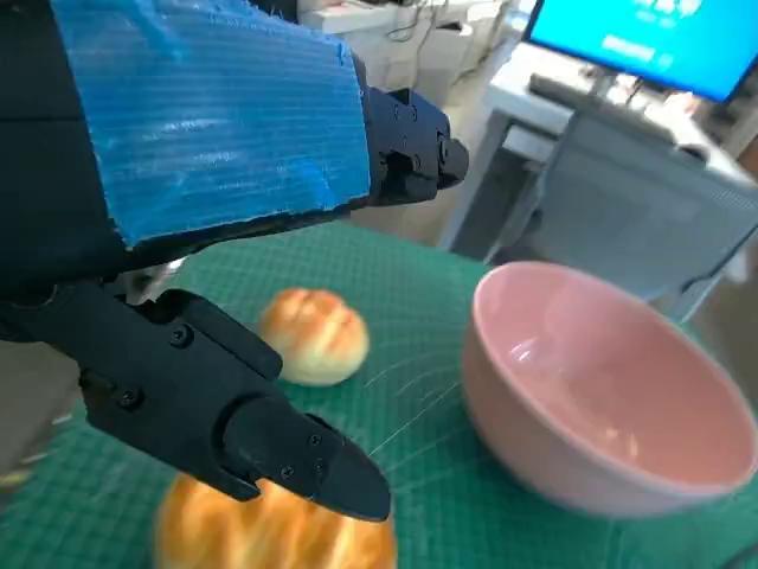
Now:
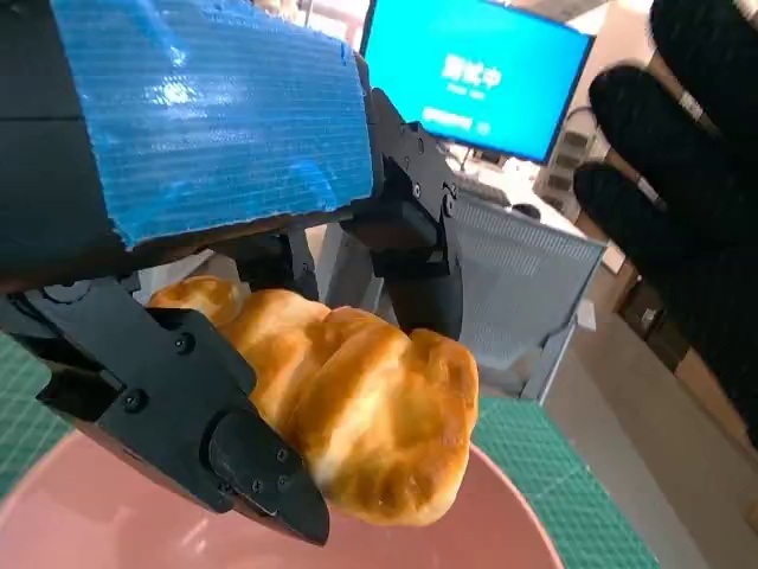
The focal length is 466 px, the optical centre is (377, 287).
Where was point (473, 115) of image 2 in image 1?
[657, 45]
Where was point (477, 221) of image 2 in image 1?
[644, 161]
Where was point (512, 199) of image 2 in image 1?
[680, 139]
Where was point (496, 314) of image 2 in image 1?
[641, 253]
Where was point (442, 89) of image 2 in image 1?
[629, 16]
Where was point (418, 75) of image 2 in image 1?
[607, 0]
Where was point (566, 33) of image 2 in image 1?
out of view
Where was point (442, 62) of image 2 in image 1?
out of view
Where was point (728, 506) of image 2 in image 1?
out of view
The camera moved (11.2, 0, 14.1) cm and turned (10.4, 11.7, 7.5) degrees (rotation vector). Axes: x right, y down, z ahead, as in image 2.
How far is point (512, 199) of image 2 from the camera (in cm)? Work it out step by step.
Match in image 1: (680, 139)
Lens distortion: small
With the camera's turn undone = (680, 139) rotated by (-10.4, -11.7, -7.5) degrees = (537, 210)
Parallax in x = 537 - 512 = 25 px
Pixels from centre = 537 - 377 = 160 px
Depth = (focal length × move right - pixels from centre × move ahead) / parallax = (466 × 11.2 - 160 × 14.1) / 25 = (5219.2 - 2256) / 25 = 2963.2 / 25 = 118.5 cm
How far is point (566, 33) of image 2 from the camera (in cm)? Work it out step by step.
Match in image 1: out of view, so can't triangulate
Depth ≈ 104.8 cm
